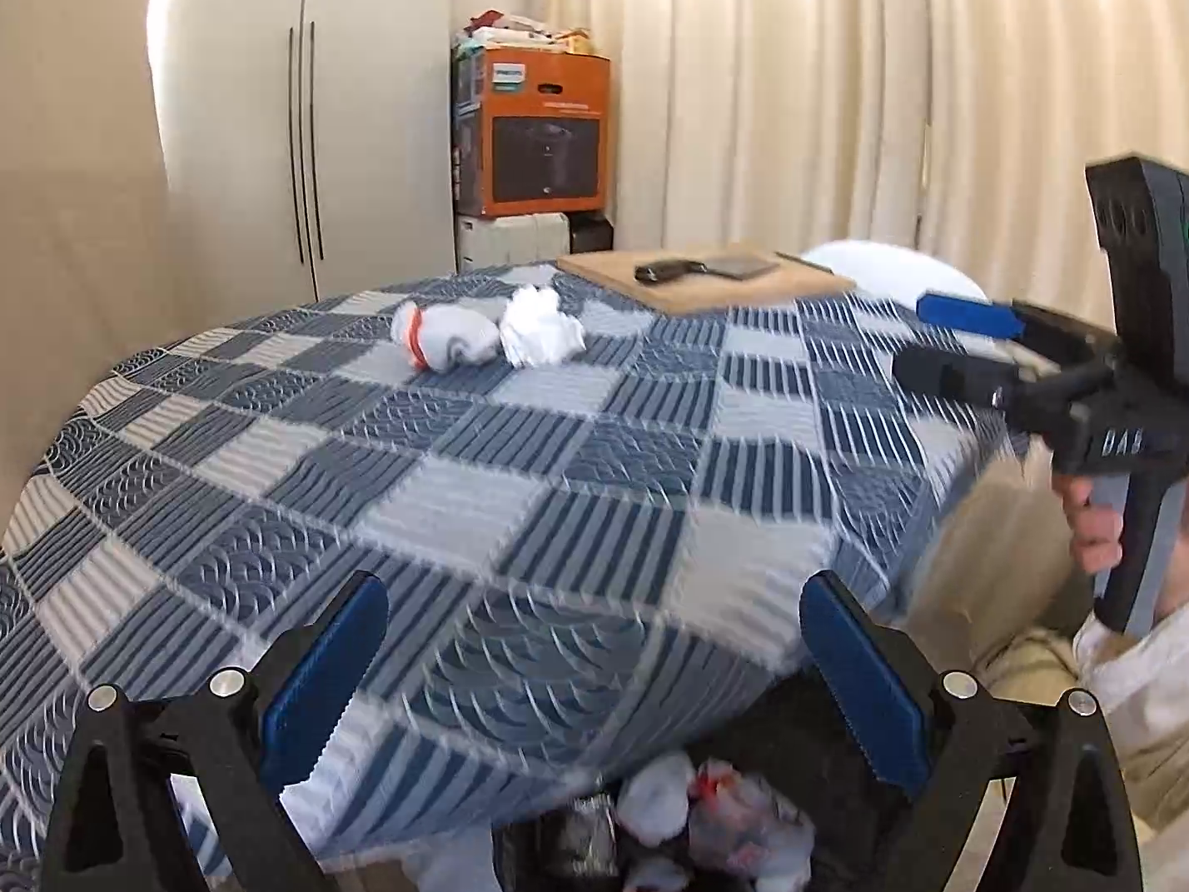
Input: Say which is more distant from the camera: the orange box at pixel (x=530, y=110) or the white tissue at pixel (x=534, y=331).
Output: the orange box
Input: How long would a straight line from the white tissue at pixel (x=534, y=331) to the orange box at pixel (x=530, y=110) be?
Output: about 1.298 m
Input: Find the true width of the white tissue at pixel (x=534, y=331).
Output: about 0.057 m
